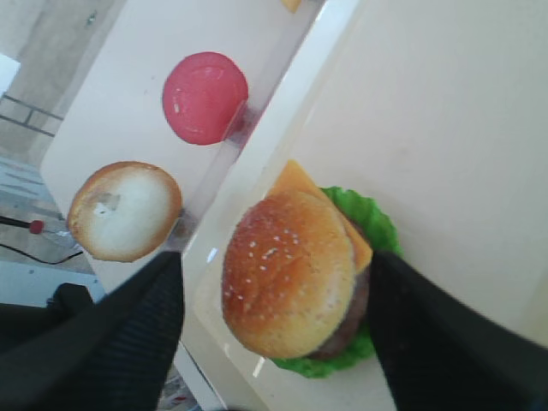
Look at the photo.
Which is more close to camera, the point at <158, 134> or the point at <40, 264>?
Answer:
The point at <158, 134>
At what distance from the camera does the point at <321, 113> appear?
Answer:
34 cm
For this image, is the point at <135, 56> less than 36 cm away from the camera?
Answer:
No
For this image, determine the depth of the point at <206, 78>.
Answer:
35 cm
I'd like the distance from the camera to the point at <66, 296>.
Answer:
50 cm
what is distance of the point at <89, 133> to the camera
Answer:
62 cm
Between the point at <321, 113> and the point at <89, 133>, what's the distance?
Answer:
42 cm
